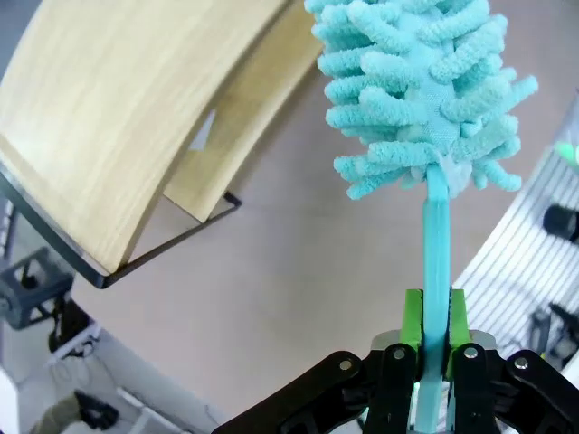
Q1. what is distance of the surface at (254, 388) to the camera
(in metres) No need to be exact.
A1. 0.53m

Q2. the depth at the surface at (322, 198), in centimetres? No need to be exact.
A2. 51cm

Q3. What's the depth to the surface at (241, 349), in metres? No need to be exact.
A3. 0.52m

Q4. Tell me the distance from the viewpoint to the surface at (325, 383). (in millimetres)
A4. 96mm

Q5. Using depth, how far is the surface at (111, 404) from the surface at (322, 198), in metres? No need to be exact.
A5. 2.03m

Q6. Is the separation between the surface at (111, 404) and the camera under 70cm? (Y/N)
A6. N

